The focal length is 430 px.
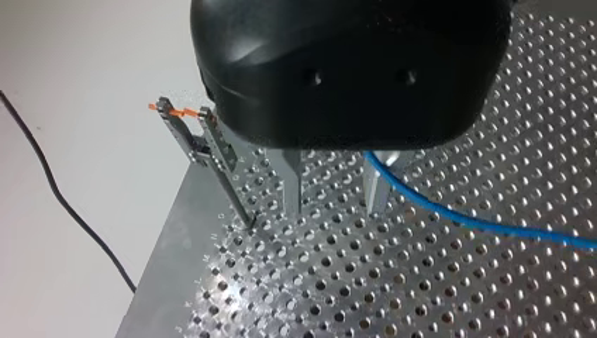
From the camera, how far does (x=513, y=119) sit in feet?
1.327

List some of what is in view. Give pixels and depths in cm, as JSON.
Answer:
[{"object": "post", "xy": [225, 183], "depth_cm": 31.6}]

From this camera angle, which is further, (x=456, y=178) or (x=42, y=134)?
(x=42, y=134)

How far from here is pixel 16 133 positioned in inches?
18.22

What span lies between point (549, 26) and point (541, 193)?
0.656ft

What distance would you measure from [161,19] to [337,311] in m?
0.406

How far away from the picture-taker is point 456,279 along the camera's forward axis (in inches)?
13.43

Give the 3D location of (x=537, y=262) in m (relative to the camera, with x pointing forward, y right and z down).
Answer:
(0.343, 0.187, 0.064)

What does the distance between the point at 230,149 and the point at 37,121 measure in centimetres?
30.8

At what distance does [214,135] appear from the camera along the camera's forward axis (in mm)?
251

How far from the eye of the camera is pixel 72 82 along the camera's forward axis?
488 millimetres

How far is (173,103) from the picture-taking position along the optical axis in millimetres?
458

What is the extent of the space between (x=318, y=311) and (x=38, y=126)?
0.360m

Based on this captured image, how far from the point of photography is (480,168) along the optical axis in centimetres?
38.4

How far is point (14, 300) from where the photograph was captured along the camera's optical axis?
1.237ft

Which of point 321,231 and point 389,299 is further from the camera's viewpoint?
point 321,231

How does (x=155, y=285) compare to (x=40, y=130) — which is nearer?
(x=155, y=285)

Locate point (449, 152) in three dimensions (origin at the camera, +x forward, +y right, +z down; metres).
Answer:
(0.394, 0.135, -0.027)
